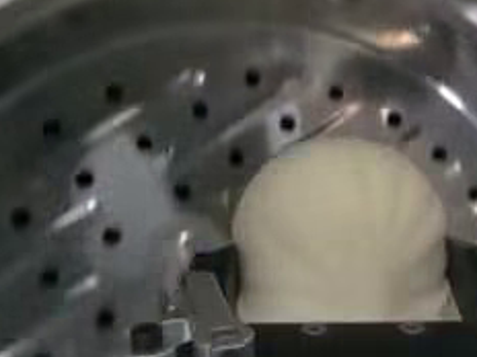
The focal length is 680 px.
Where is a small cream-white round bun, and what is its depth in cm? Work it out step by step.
Position in the image: (340, 224)
Endpoints: (233, 232), (445, 227)
Apparent size = sqrt((445 - 233)**2 + (232 - 227)**2) = 212 px
True size ~ 7.2 cm
Depth = focal length * true size / apparent size = 680 * 7.2 / 212 = 23.1 cm
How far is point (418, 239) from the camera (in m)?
0.229
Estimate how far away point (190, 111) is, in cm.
26.6
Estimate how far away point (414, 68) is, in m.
0.275
